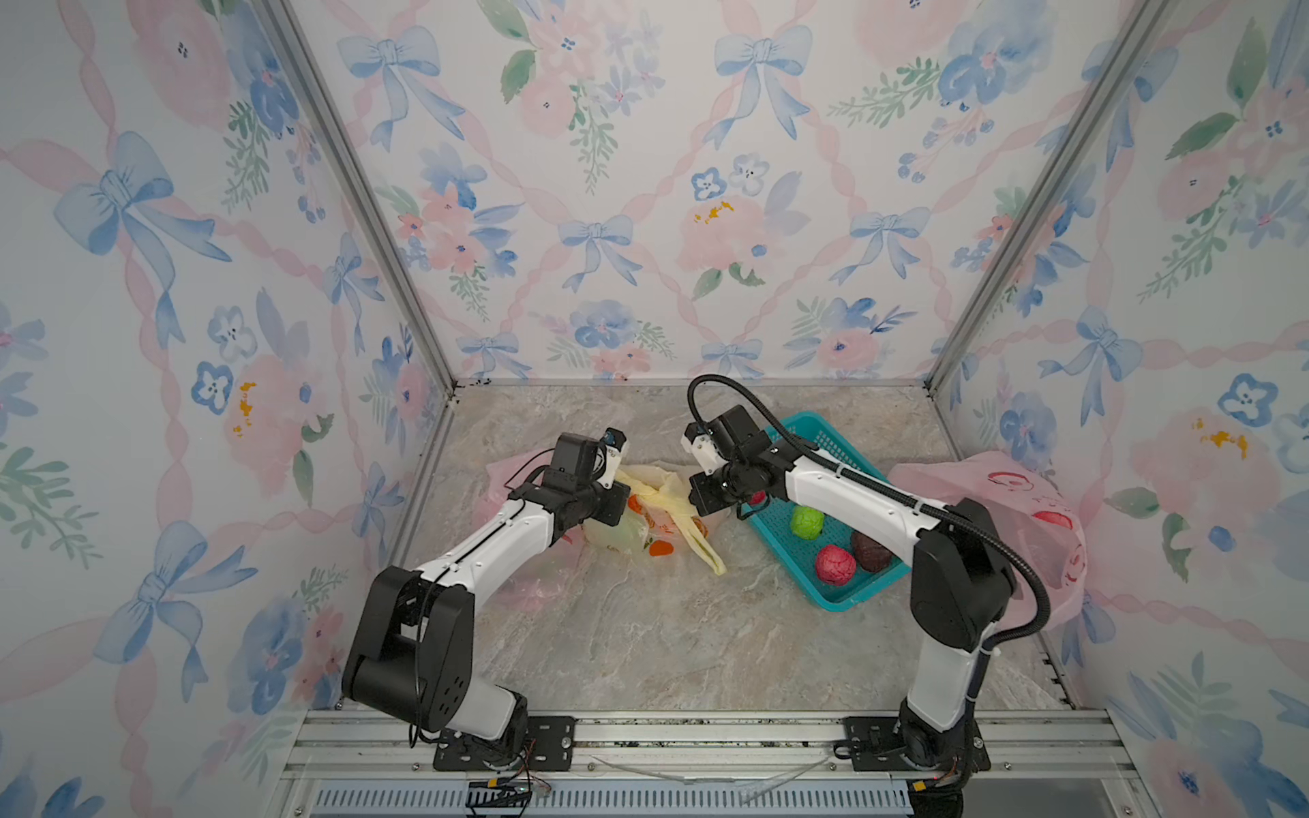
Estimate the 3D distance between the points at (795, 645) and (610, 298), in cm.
77.0
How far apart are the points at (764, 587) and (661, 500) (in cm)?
24.8
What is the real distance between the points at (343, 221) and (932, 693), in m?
1.148
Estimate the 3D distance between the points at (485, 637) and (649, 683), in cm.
28.7
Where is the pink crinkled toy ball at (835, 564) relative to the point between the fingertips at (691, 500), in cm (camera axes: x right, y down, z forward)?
24.6, 10.8, -2.5
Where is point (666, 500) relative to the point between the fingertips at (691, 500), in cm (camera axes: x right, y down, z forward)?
-4.5, 0.0, -1.2
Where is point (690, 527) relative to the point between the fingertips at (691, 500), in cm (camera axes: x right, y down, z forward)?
-0.3, 4.7, -0.9
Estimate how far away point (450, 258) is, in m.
1.018
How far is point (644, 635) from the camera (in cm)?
86.6
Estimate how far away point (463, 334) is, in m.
1.166
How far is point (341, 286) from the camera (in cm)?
87.1
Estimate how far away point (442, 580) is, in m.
0.472
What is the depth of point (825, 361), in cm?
123.8
